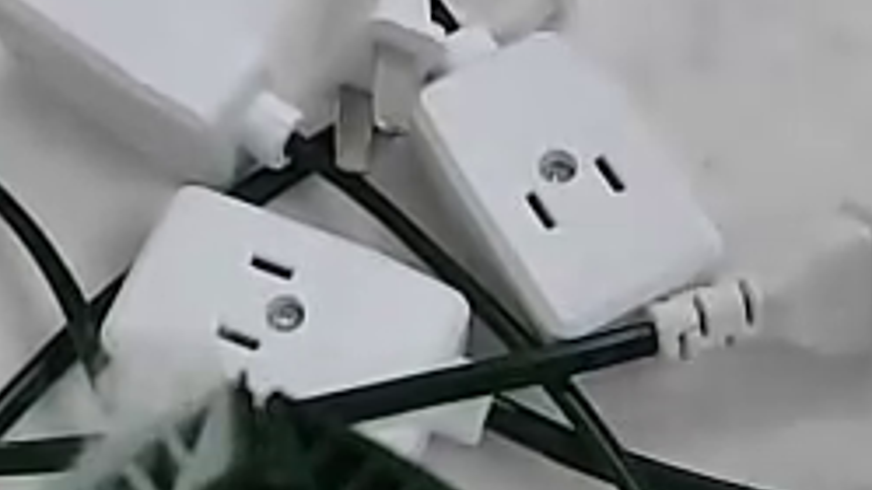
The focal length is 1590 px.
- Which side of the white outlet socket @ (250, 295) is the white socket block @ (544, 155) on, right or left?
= right
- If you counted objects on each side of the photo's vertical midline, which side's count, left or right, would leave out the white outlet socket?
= right
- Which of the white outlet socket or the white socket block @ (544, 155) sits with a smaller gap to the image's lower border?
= the white outlet socket
